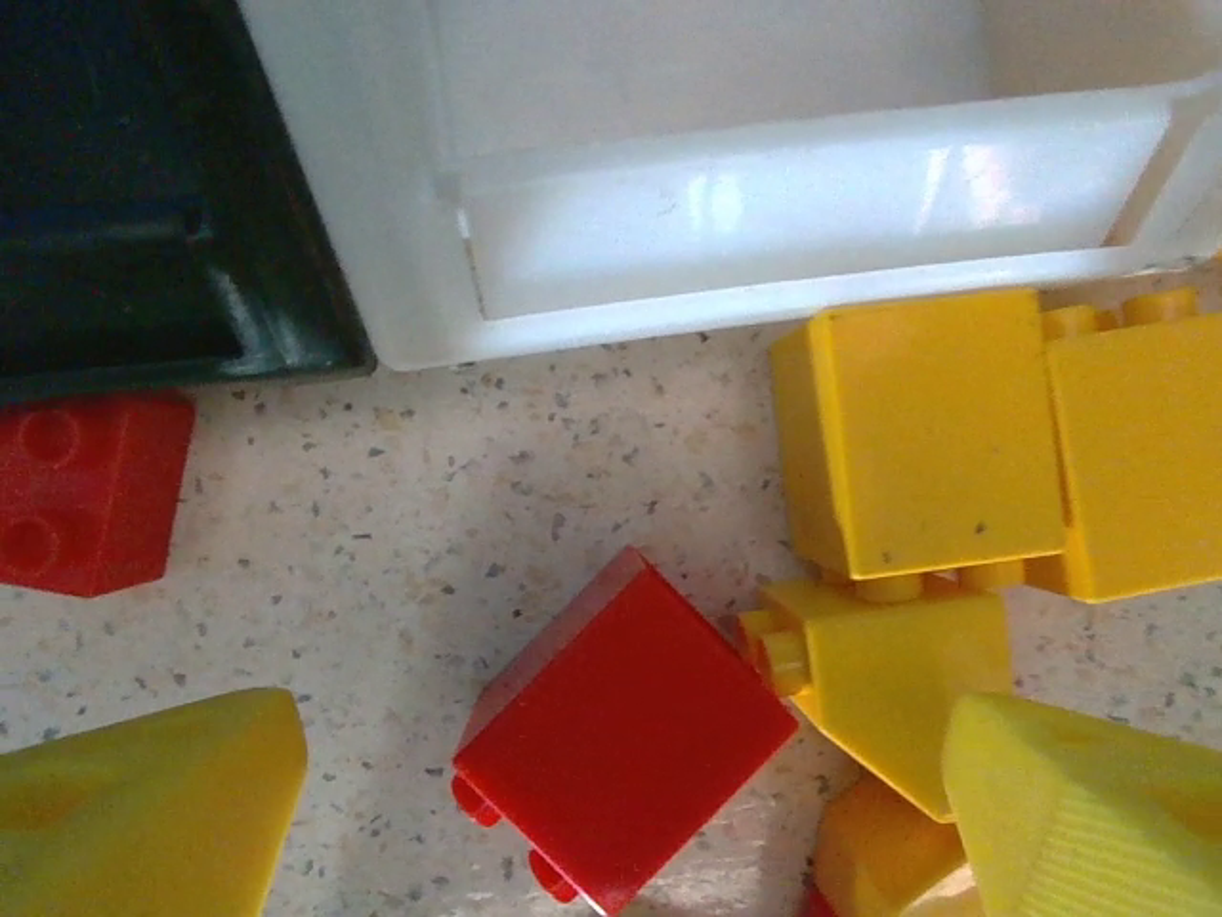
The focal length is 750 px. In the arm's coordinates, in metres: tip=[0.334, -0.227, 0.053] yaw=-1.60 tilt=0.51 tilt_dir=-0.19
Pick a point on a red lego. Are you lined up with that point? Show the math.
Red lego: pixel (631, 721)
Going straight down, the gripper lands at: (615, 708)
Error right in the picture ≈ 0.002 m
Error up in the picture ≈ -0.002 m
Picture right, in the arm's axes = (cos(yaw), sin(yaw)) = (cos(-1.60), sin(-1.60)) = (-0.029, -1.000)
Picture up, in the arm's axes = (-sin(yaw), cos(yaw)) = (1.000, -0.029)
Move = error right × picture right + error up × picture up = 0.002 × (-0.029, -1.000) + (-0.002) × (1.000, -0.029) = (-0.002, -0.002) m
Target = tip + move = (0.334, -0.227) + (-0.002, -0.002) = (0.332, -0.229) m
Distance to move = √((-0.002)² + (-0.002)²) = 0.003 m
Lined up (within 0.02 m)? 0.003 < 0.02, so yes
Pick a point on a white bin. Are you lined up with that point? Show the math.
White bin: pixel (541, 172)
Going straight down, the gripper lands at: (615, 708)
Error right in the picture ≈ -0.010 m
Error up in the picture ≈ 0.070 m
Picture right, in the arm's axes = (cos(yaw), sin(yaw)) = (cos(-1.60), sin(-1.60)) = (-0.029, -1.000)
Picture up, in the arm's axes = (-sin(yaw), cos(yaw)) = (1.000, -0.029)
Move = error right × picture right + error up × picture up = -0.010 × (-0.029, -1.000) + 0.070 × (1.000, -0.029) = (0.070, 0.008) m
Target = tip + move = (0.334, -0.227) + (0.070, 0.008) = (0.404, -0.219) m
Distance to move = √(0.070² + 0.008²) = 0.070 m
Lined up (within 0.02 m)? 0.070 ≥ 0.02, so no
